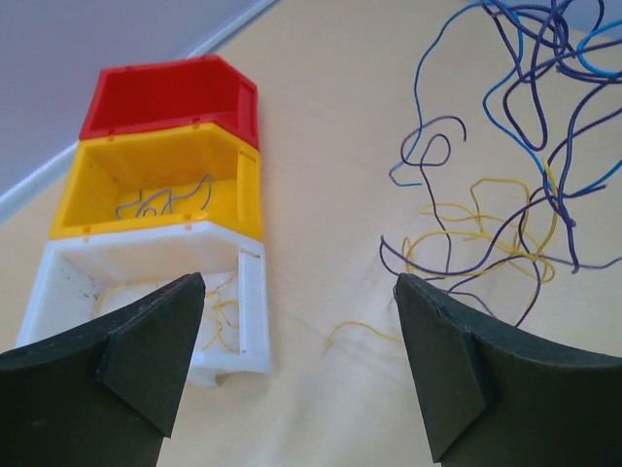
**Please report the left/right offset of the white bin at 89,276 from the gripper. (Unit: m) Return JSON. Count left as positive.**
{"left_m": 0.206}

**Please say if the yellow bin at 190,172 is on the left or right of the tool. Return JSON.**
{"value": "left"}

**Approach-axis distance from fingertips to the white bin at 89,276, please. (Unit: m) Return JSON.**
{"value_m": 0.117}

**If I'm looking through this camera, how far away is the yellow bin at 190,172? (Unit: m) Return JSON.**
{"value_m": 0.423}

